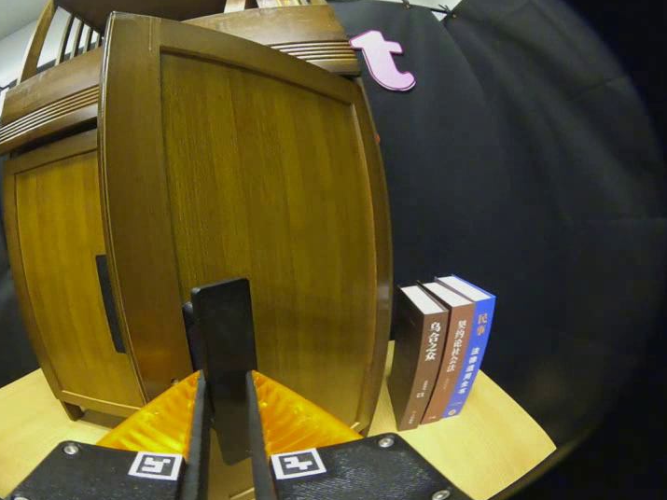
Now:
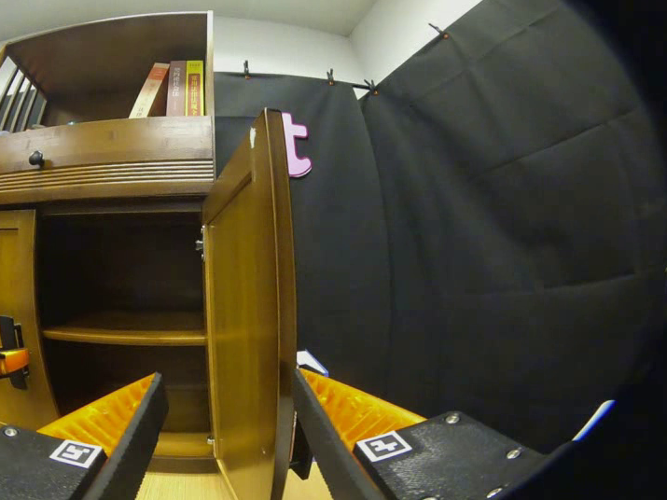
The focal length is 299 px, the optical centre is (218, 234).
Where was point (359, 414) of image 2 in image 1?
on the gripper
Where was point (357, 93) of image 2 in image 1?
[437, 16]
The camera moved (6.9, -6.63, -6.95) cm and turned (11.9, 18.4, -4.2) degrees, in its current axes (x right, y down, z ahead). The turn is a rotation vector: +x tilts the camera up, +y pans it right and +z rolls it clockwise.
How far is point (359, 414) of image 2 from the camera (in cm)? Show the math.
Same point in image 1: it moves with the camera, so can't triangulate
Depth ≈ 9.0 cm
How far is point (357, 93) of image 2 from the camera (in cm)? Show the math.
Same point in image 1: (437, 16)
Lens distortion: too large to triangulate
Depth ≈ 121.2 cm
